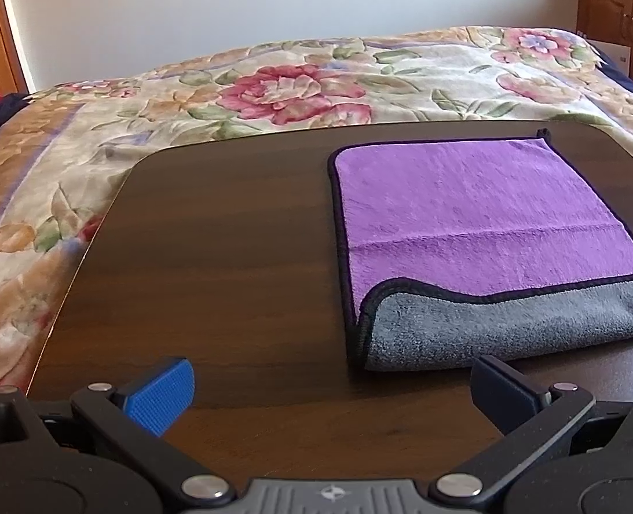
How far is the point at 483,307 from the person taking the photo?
0.907 ft

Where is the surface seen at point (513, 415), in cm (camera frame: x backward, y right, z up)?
(-10.4, 5.4, -4.3)

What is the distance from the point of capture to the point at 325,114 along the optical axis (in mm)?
618

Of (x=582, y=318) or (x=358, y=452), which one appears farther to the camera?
(x=582, y=318)

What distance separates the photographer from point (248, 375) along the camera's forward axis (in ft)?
0.89

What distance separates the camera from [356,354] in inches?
9.87

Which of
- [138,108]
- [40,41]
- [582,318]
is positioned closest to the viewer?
[582,318]

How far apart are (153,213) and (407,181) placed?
0.26 m

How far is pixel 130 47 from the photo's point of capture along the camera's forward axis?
1.49 m

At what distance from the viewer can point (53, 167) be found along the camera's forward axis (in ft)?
1.82

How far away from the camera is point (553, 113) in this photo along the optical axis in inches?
22.24

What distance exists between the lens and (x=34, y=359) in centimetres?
31.0

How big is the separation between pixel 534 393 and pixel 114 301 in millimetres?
328

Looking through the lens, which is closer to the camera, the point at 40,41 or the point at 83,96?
the point at 83,96

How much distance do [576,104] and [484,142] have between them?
292 mm

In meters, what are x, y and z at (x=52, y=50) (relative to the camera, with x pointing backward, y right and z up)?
(-1.435, -1.138, 0.880)

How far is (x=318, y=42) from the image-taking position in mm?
886

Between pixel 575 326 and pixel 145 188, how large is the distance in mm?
453

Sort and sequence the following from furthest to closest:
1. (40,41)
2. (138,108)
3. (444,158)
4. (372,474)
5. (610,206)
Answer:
(40,41)
(138,108)
(444,158)
(610,206)
(372,474)

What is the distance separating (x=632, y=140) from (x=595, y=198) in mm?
232

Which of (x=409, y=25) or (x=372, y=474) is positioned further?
(x=409, y=25)

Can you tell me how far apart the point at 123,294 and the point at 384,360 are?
22.7 centimetres

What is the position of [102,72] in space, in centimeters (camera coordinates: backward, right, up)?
(-153.5, -90.7, 77.3)
